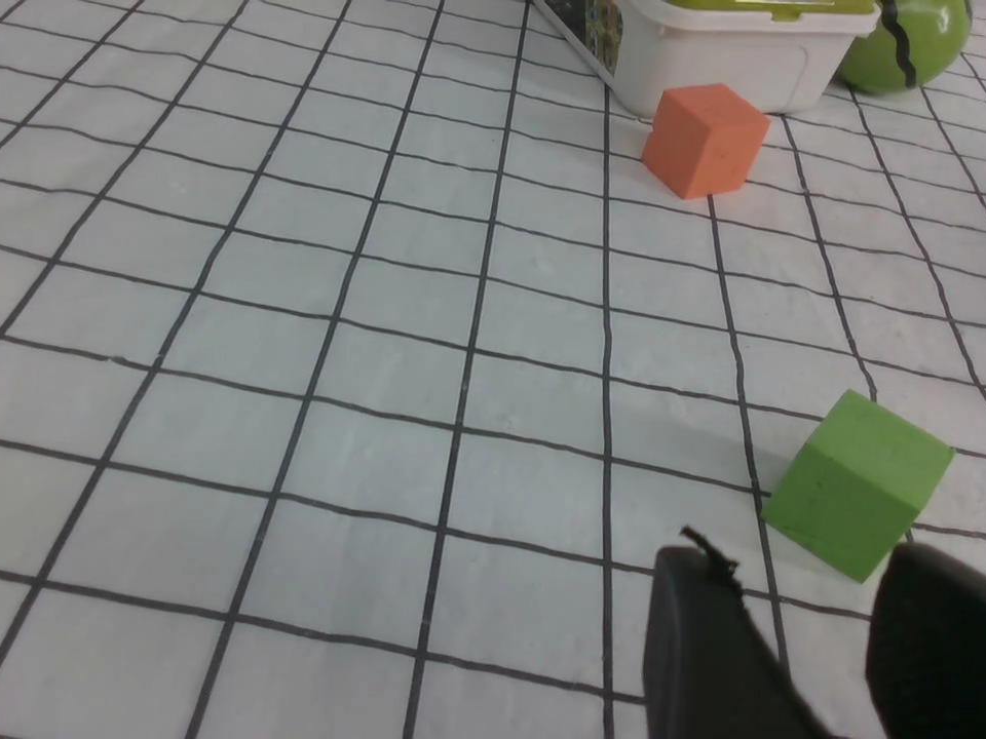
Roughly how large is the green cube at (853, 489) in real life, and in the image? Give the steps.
True size ≈ 4.8 cm
Edges: (812, 552), (901, 419)
Size in the image = √((901 − 812)² + (552 − 419)²) = 160 px
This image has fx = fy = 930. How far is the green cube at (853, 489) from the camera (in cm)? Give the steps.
Depth = focal length × true size ÷ size in the image = 930 × 4.8 ÷ 160 = 27.9 cm
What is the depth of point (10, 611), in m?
0.23
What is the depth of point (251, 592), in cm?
24.2
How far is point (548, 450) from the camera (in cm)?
29.8
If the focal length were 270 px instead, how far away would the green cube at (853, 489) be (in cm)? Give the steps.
Depth = focal length × true size ÷ size in the image = 270 × 4.8 ÷ 160 = 8.1 cm
